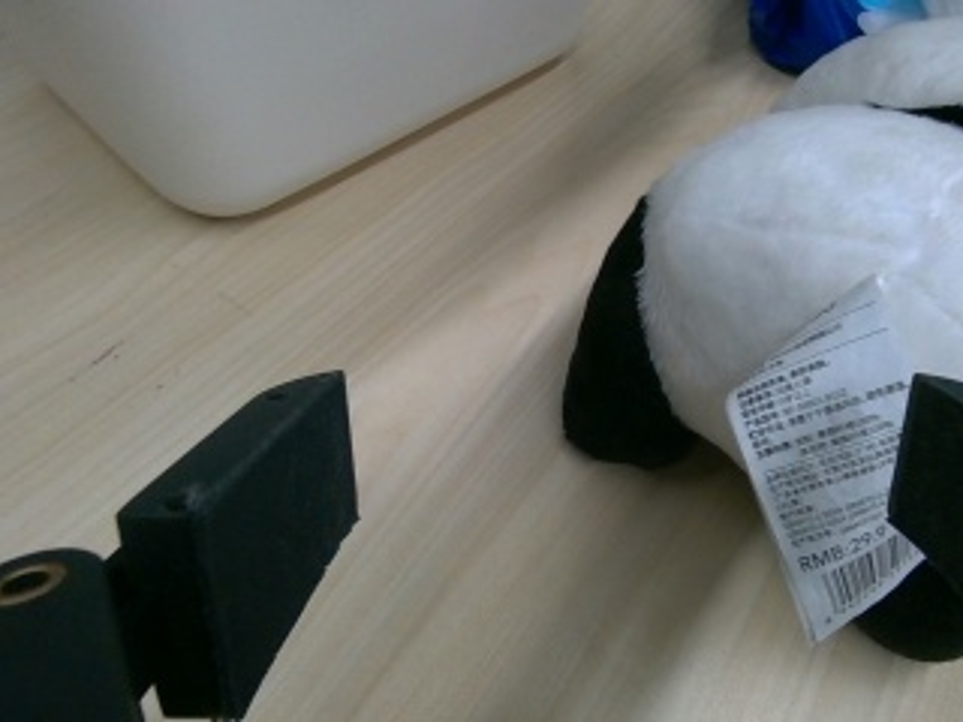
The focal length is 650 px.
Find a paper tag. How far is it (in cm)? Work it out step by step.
Location: (820, 452)
Opposite edges: (801, 331), (893, 586)
Span in the image = sqrt((893 - 801)**2 + (586 - 331)**2) = 271 px
Actual span ~ 5.4 cm
Depth = focal length * actual span / span in the image = 650 * 5.4 / 271 = 13.0 cm
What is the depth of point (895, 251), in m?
0.132
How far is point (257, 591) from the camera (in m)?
0.071
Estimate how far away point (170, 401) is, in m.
0.229
